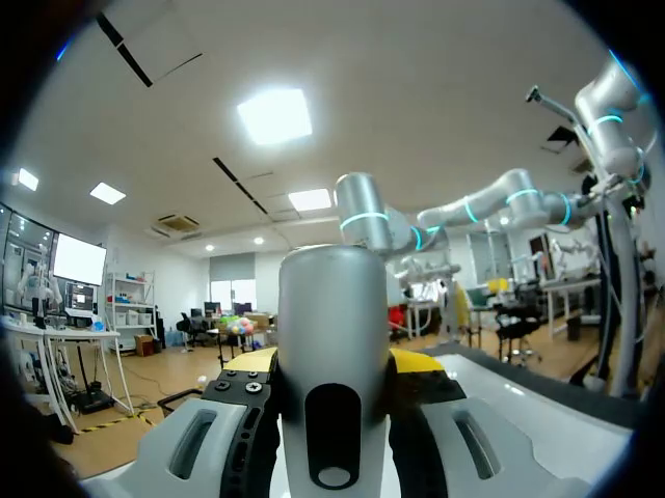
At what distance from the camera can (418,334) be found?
4.06 m

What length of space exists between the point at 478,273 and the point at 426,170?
313.1 cm

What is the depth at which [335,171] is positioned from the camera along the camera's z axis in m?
2.77

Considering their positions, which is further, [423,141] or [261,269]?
[261,269]

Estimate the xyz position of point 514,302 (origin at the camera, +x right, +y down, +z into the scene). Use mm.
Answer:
(1849, 480, 1711)

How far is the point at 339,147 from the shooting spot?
2.29m

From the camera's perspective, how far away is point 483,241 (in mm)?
4503

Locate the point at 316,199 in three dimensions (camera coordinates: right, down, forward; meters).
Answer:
(-0.340, -0.912, 3.443)

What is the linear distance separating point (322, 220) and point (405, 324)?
109.07 inches

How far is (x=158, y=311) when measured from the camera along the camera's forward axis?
361.0 cm

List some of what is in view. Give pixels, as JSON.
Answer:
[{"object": "probe", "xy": [333, 342]}]

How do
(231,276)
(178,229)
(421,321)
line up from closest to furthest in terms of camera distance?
(178,229) → (421,321) → (231,276)

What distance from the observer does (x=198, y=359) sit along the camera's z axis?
307.2cm

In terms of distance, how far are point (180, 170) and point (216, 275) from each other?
145.64 inches

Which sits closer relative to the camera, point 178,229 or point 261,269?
point 178,229

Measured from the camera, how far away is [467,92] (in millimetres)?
1398

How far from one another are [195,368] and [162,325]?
1.99m

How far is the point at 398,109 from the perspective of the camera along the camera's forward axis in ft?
5.70
